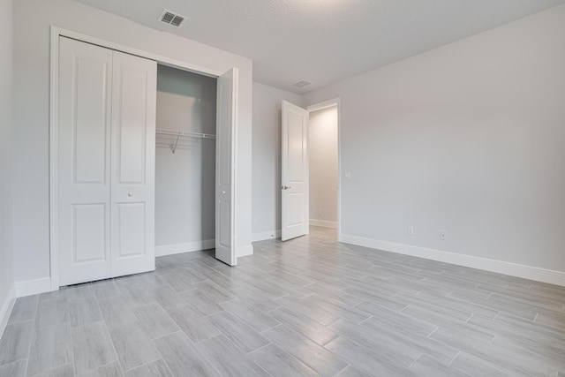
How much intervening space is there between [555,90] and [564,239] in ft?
5.06

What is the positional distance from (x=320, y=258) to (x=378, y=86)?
2.86 m

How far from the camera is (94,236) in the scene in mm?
2746

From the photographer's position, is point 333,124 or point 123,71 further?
point 333,124

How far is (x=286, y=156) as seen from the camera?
4.86m

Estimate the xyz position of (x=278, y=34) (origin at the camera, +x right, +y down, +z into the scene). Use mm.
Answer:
(-49, -1888, 3277)

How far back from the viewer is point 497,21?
298cm

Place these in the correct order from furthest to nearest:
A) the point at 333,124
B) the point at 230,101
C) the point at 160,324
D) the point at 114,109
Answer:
the point at 333,124
the point at 230,101
the point at 114,109
the point at 160,324

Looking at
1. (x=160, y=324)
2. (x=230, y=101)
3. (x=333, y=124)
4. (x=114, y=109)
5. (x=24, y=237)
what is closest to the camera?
(x=160, y=324)

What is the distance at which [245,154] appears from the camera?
3.89 meters

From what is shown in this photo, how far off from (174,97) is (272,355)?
145 inches

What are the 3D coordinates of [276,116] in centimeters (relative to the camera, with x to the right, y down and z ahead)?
(-11, -142, 523)

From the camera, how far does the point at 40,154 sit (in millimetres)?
2486

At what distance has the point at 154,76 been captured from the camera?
10.2 feet

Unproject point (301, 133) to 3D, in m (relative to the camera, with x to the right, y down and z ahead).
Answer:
(0.37, -1.08, 5.26)

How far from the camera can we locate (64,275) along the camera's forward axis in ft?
8.50

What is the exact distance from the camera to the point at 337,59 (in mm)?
3943

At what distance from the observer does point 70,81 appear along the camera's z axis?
2.63 m

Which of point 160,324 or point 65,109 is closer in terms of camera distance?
point 160,324

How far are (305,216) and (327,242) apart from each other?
80 centimetres

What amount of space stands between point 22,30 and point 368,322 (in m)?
3.89

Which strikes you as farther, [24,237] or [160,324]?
[24,237]

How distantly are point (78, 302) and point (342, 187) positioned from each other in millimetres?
3934
